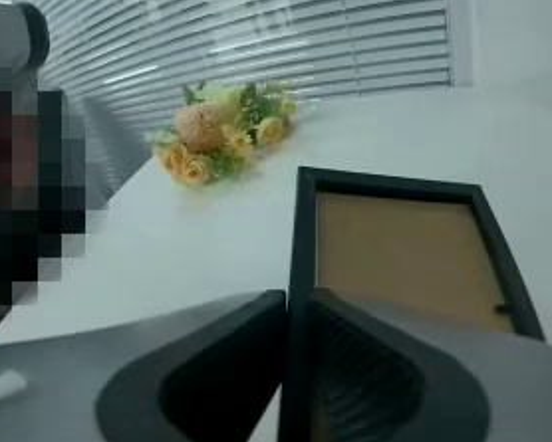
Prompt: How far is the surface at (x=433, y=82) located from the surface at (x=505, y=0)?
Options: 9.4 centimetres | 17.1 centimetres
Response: 17.1 centimetres

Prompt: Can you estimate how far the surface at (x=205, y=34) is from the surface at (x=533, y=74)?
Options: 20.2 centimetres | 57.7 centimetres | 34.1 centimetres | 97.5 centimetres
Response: 57.7 centimetres

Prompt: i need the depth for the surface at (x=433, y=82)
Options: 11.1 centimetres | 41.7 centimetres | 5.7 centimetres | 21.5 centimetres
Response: 41.7 centimetres

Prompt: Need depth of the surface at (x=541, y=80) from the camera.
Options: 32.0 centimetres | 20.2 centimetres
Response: 32.0 centimetres

